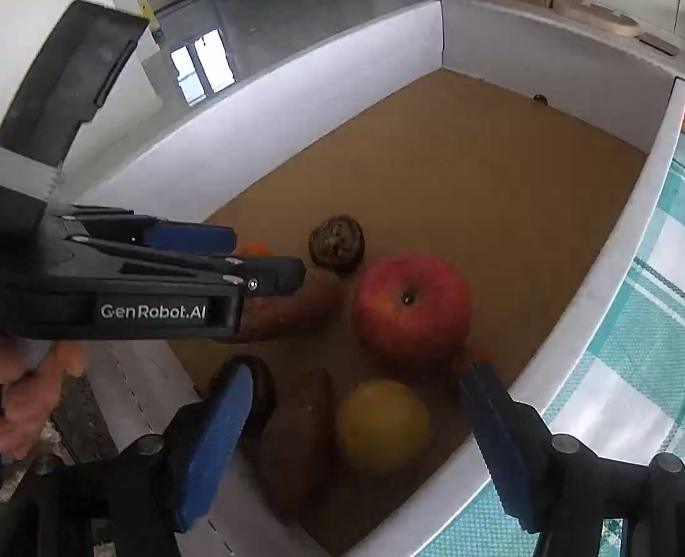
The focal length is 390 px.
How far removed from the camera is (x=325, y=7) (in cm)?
233.0

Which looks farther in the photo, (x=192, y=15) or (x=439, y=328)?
(x=192, y=15)

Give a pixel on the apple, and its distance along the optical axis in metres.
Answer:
(411, 310), 0.191 metres

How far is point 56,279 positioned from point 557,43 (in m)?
0.433

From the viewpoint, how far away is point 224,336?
115 millimetres

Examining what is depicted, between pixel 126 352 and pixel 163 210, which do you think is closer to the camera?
pixel 126 352

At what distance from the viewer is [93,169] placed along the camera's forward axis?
160.5 cm

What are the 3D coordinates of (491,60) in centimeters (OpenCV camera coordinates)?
(17.1, -25.2, 37.2)

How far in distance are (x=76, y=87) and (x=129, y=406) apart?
0.129 metres

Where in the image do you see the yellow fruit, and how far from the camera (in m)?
[384, 425], 0.167 m

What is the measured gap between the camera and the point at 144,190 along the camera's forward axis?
0.913ft

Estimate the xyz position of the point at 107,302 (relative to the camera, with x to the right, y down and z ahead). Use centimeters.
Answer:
(-6.2, 0.7, 8.8)

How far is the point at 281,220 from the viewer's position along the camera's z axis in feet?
1.042

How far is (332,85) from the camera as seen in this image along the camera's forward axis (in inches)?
13.71

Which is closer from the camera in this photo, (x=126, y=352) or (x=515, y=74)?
(x=126, y=352)

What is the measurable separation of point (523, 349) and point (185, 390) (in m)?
0.206

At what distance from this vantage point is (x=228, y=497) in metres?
0.154

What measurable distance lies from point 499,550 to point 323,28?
2546mm

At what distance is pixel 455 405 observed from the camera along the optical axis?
20.7 cm
